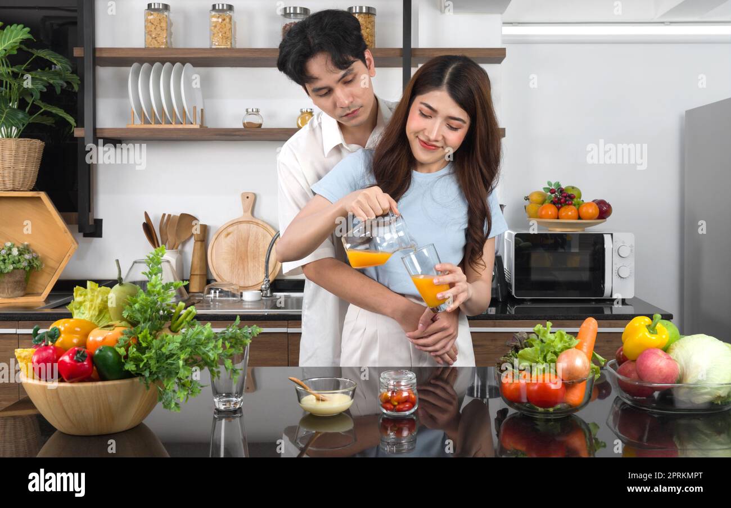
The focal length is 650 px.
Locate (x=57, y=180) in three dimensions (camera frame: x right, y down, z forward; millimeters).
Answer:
(-1608, -386, 3373)

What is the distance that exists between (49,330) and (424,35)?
2.49m

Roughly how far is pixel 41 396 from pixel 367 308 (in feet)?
2.85

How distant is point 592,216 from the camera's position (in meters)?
2.98

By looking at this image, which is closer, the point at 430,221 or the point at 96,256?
the point at 430,221

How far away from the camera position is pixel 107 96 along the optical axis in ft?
11.0

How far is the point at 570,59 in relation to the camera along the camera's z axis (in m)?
3.41

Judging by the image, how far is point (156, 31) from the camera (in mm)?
3119

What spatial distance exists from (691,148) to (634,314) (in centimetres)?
113

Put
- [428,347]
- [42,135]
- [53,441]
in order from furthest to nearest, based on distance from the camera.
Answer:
1. [42,135]
2. [428,347]
3. [53,441]

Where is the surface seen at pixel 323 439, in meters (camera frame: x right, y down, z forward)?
(-0.07, 0.32, 1.12)

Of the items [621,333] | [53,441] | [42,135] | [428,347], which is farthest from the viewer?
[42,135]

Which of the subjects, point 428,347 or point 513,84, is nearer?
point 428,347

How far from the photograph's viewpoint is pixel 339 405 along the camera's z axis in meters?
1.24

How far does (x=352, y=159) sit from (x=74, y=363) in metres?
0.91

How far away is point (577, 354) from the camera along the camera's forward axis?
1178mm

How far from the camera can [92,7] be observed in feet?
10.3

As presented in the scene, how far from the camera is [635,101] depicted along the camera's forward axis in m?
3.42

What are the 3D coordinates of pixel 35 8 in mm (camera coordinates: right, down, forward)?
(-1705, -1267, 3332)

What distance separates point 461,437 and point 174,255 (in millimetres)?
2481

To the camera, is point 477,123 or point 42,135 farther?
point 42,135

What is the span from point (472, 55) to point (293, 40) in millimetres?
1532

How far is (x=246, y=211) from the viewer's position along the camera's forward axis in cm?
339
